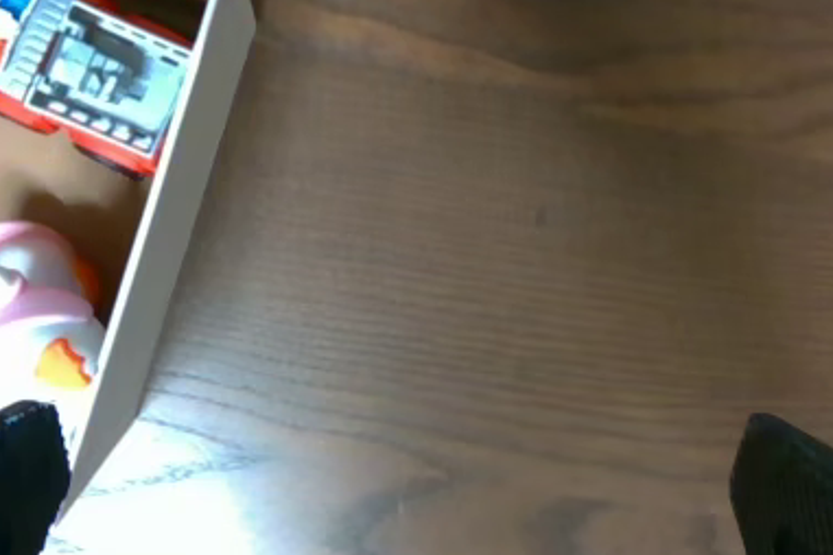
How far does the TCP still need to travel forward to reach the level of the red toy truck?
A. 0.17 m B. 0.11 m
A
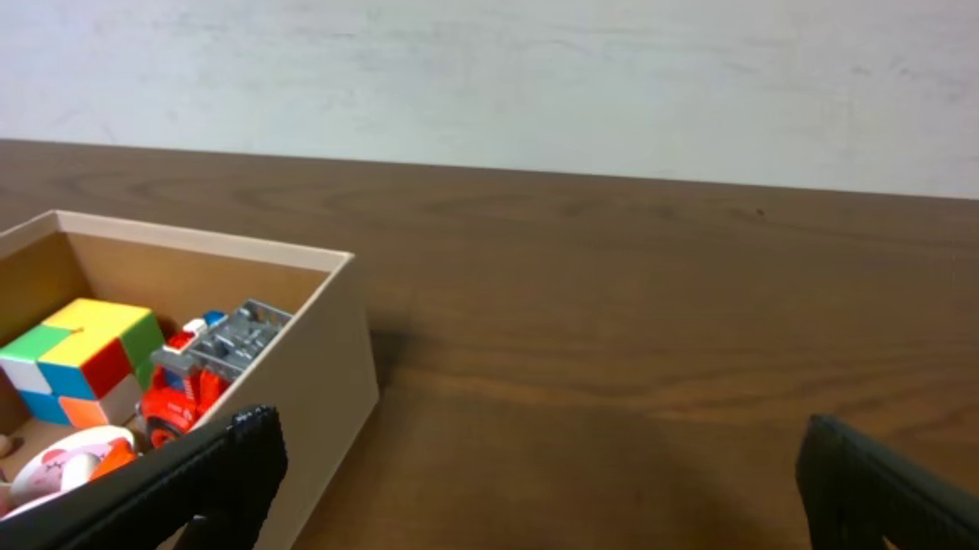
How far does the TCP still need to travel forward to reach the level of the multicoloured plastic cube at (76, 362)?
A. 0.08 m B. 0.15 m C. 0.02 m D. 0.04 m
B
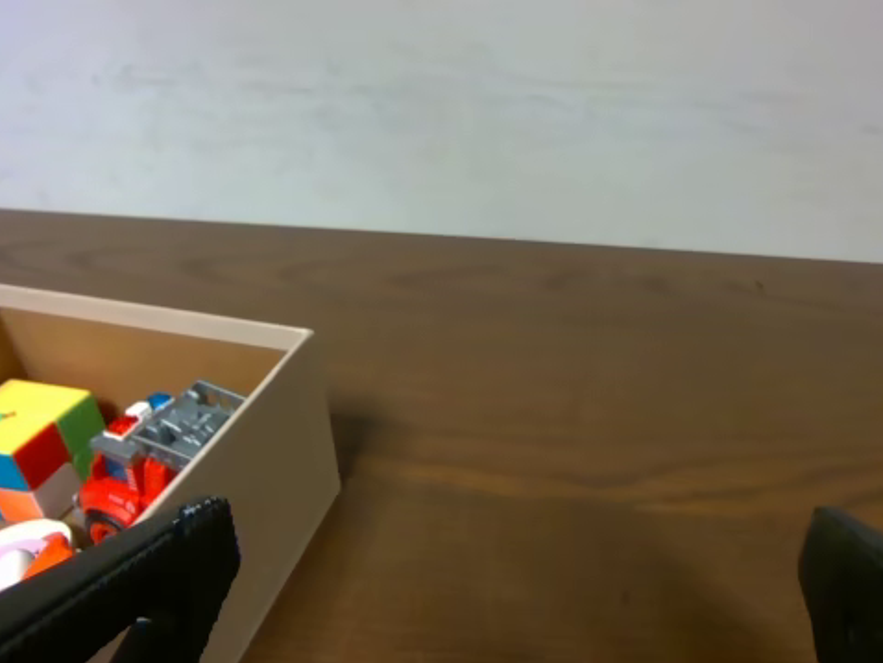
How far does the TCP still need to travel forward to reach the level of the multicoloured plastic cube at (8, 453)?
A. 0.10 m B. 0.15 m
B
